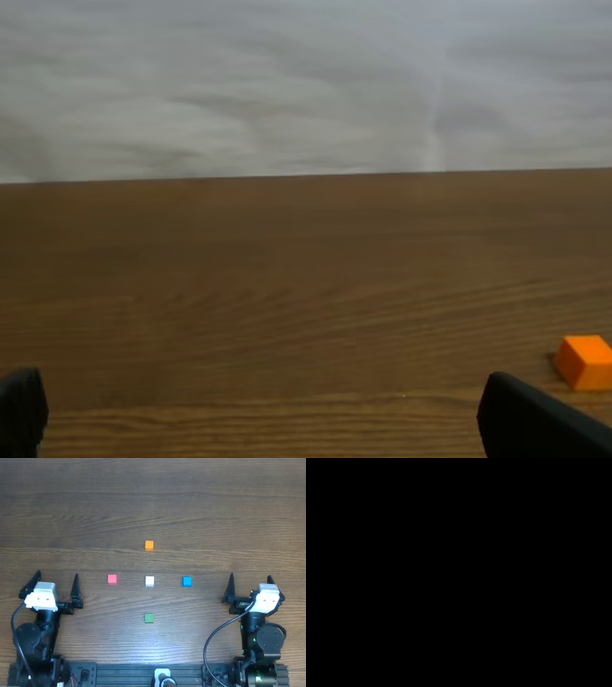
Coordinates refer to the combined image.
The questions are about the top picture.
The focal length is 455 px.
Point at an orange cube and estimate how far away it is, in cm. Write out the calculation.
Pixel: (589, 361)
Endpoints: (589, 336), (589, 391)
Size in the image = 391 - 336 = 55 px
Actual size: about 3.8 cm
Depth = focal length * actual size / size in the image = 455 * 3.8 / 55 = 31.4 cm
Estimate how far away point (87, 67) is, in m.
0.547
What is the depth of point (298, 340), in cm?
35.7
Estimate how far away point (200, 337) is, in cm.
36.2
